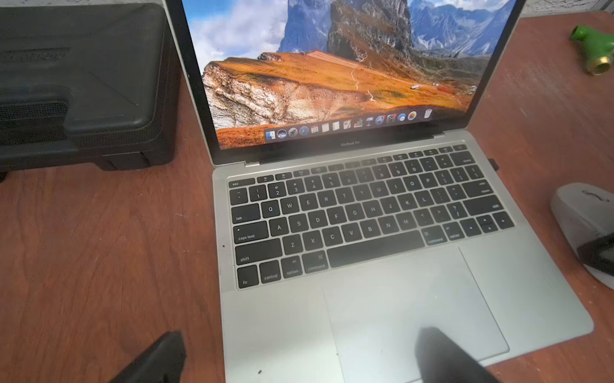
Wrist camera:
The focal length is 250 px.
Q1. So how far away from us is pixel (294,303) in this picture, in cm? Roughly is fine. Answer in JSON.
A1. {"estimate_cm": 21}

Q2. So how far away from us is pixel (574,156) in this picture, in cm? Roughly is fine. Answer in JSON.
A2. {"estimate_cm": 33}

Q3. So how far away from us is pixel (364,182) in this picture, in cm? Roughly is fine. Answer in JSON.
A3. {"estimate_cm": 28}

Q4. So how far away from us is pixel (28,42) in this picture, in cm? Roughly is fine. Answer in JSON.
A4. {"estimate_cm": 25}

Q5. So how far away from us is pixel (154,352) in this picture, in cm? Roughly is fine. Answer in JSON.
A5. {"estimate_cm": 8}

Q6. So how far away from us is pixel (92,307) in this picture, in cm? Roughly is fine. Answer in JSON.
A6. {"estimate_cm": 20}

